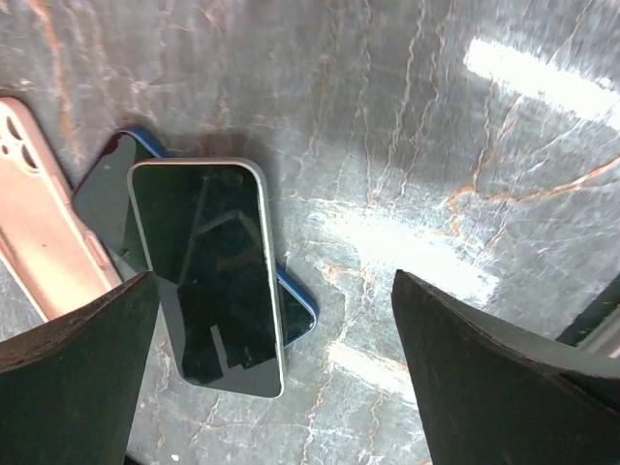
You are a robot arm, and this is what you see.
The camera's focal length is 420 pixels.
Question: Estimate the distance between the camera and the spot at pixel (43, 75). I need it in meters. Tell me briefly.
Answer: The camera is 0.210 m from the spot at pixel (43, 75).

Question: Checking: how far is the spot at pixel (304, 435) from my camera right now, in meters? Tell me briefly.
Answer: Maybe 0.275 m.

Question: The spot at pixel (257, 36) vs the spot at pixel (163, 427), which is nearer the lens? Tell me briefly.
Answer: Pretty sure it's the spot at pixel (257, 36).

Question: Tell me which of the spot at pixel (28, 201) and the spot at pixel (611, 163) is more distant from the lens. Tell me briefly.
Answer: The spot at pixel (28, 201) is deeper.

